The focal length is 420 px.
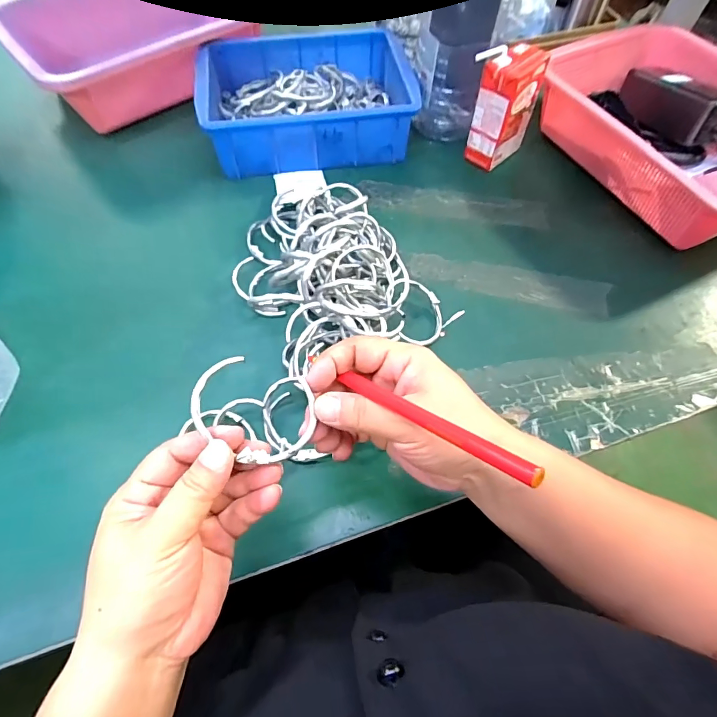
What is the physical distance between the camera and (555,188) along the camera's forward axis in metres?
0.497

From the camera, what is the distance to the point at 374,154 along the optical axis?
1.645 feet

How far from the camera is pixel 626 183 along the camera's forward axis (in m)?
0.460

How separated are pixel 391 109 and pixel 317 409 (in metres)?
0.379

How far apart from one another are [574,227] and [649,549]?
1.151 ft

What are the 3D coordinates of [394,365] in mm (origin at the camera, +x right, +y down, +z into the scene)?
(21, 4, 245)

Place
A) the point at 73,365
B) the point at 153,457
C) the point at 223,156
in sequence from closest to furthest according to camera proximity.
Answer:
the point at 153,457 → the point at 73,365 → the point at 223,156

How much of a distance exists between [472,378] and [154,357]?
0.293 m

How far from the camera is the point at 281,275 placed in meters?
0.375

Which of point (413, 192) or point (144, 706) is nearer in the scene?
point (144, 706)

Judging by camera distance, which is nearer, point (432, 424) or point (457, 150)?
point (432, 424)

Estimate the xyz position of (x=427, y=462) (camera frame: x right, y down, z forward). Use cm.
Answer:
(3.7, 5.6, 22.8)

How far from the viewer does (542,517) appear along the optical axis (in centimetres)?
24.2

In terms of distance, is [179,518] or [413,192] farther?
[413,192]

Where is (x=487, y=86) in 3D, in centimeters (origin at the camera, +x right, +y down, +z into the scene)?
(13.6, -28.6, 44.4)

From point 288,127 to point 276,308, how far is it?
20.8 cm

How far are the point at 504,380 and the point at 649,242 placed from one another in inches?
10.06

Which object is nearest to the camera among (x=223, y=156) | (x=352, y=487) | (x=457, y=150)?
(x=352, y=487)

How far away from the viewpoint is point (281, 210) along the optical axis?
17.70 inches

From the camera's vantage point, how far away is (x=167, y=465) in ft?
0.744

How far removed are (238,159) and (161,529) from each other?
421 millimetres

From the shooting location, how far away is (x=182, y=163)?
1.724ft

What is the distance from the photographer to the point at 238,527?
240 millimetres
